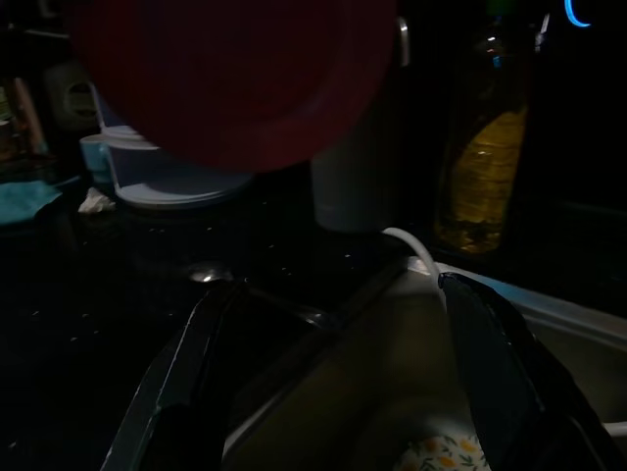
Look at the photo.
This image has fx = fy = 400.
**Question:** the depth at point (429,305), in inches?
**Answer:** Roughly 16.8 inches.

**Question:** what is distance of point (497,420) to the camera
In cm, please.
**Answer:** The depth is 7.6 centimeters.

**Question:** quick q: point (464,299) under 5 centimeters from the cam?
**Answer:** nope

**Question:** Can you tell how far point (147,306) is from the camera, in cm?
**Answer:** Looks like 36.6 centimeters.

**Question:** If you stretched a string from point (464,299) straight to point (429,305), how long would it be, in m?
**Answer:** approx 0.350 meters

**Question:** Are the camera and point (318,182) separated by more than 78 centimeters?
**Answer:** nope

